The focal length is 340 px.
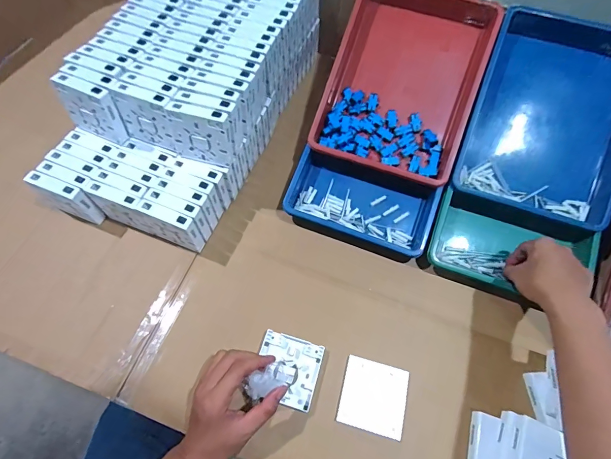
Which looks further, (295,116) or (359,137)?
(295,116)

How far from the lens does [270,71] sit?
55.3 cm

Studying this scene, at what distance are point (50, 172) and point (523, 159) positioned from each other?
75.1 centimetres

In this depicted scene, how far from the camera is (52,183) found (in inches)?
20.38

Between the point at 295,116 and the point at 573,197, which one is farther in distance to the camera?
the point at 295,116

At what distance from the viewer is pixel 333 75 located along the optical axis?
578 mm

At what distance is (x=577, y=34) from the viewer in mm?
544

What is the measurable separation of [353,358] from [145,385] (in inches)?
11.60

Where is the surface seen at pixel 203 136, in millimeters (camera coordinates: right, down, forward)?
(-147, -133, 491)

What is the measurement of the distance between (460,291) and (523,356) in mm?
123

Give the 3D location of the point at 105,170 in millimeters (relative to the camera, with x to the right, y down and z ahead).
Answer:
(-308, -91, 527)

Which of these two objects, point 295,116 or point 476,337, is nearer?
point 476,337

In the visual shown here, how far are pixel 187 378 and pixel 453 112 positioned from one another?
1.942 ft

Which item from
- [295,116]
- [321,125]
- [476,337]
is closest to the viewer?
[476,337]

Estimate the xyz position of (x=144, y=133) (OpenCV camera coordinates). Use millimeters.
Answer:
(-251, -149, 531)

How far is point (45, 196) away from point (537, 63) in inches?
32.06

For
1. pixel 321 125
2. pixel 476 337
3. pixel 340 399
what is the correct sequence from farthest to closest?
pixel 321 125 → pixel 476 337 → pixel 340 399

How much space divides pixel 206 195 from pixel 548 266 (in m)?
0.474

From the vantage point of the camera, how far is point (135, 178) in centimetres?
51.6

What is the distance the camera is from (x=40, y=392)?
109.9cm

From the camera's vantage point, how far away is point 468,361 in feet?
1.638

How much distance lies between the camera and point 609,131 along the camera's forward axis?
1.767 ft

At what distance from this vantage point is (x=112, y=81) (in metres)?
0.483
